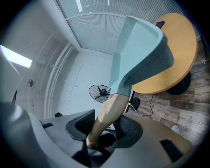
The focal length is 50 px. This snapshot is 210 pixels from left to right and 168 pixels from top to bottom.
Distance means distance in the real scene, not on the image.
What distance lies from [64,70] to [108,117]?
2.314 metres

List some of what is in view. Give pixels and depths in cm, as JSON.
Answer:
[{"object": "handle", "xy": [109, 111], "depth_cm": 7.1}]

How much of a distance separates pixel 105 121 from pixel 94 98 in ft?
4.723

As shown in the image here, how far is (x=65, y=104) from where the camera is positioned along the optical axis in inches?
59.79

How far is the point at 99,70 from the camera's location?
153.7cm

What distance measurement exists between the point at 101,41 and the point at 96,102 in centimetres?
173.1

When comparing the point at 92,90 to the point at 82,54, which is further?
the point at 82,54

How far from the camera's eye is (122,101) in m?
0.074

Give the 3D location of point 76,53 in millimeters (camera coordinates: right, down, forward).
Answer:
(-1134, -1229, 1638)

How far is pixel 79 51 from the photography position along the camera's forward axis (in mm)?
1635

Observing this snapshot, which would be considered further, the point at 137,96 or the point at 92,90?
the point at 137,96

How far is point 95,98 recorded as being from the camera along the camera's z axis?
1.443 metres

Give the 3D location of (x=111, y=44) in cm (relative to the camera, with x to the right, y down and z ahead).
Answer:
(14.6, -99.1, 100.8)

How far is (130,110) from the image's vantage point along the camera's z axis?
4.652 feet

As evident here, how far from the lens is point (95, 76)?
1529 millimetres

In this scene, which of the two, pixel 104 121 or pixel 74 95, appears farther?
pixel 74 95

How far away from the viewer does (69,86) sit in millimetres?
1552

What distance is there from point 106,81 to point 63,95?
1.718 meters
